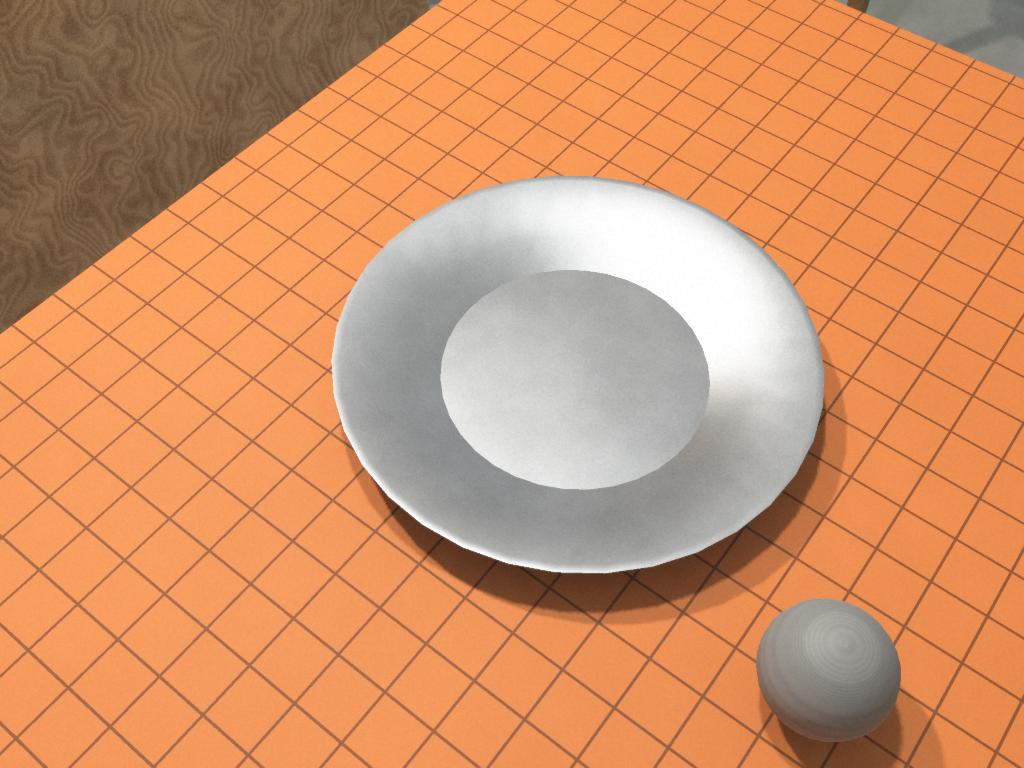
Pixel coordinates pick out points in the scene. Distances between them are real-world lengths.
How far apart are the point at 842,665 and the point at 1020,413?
0.518ft

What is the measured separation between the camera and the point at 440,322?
42.2cm

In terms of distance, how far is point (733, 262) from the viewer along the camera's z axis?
0.428 meters

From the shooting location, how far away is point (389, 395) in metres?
0.394

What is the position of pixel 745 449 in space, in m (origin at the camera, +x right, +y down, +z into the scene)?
(0.084, 0.024, 0.381)

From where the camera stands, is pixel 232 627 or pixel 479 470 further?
pixel 479 470

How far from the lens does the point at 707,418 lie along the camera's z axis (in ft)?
1.305

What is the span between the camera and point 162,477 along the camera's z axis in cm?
38.8

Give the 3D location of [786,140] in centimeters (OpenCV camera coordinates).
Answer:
(12.8, -11.4, 49.2)

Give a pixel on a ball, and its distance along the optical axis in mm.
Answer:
(828,670), 305 mm

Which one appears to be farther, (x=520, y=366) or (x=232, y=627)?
(x=520, y=366)

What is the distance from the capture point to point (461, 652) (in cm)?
35.0

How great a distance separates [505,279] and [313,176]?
10.9 centimetres

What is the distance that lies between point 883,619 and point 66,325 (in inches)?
13.07

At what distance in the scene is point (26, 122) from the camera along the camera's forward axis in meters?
0.548

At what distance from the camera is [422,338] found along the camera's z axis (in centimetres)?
41.5

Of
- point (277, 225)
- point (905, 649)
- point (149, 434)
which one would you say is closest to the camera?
point (905, 649)

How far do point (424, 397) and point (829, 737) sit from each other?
0.184 meters
